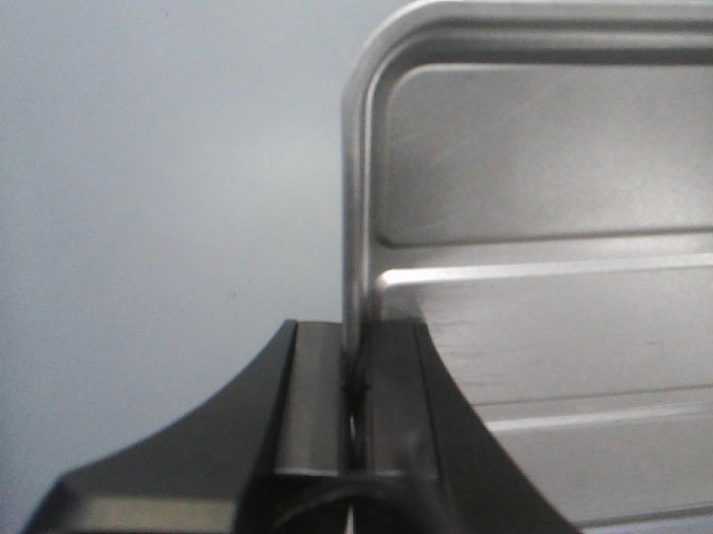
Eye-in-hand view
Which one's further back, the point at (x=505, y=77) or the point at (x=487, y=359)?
the point at (x=487, y=359)

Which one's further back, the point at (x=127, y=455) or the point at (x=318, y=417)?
the point at (x=318, y=417)

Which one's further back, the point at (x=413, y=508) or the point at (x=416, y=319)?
the point at (x=416, y=319)

